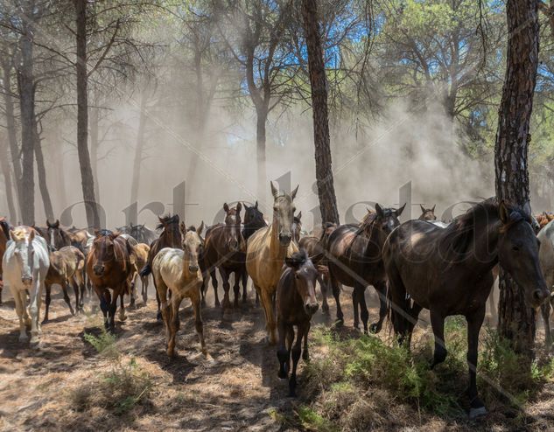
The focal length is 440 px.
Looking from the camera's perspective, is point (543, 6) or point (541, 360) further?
point (543, 6)

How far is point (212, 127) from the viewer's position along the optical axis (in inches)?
1396

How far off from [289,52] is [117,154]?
1473 inches

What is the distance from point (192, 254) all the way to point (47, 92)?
1849cm

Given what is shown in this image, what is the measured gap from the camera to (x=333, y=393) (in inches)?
201

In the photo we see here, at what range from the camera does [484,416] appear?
4.73 m

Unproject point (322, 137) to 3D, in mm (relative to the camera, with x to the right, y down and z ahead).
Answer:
(1154, -1986, 11242)

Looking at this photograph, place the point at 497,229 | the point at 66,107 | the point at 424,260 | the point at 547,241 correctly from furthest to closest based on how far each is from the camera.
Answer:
the point at 66,107 → the point at 547,241 → the point at 424,260 → the point at 497,229

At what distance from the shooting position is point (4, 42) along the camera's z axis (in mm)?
17328

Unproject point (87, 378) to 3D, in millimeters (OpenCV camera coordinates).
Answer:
(-2766, 2375, 6488)

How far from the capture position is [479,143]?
2428 centimetres

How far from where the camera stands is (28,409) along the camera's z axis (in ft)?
18.4

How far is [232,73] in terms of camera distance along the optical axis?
70.7 feet

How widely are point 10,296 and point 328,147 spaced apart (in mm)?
10045

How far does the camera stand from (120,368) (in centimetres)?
658

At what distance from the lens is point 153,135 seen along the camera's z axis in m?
36.2

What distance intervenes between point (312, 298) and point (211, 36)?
53.7ft

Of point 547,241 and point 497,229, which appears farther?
point 547,241

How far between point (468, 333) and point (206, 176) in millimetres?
38269

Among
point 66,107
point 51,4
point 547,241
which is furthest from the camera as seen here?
point 66,107

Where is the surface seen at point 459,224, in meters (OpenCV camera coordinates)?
(2.08, 0.09, 5.04)

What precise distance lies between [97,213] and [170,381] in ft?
29.0

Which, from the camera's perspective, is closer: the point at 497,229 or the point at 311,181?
the point at 497,229
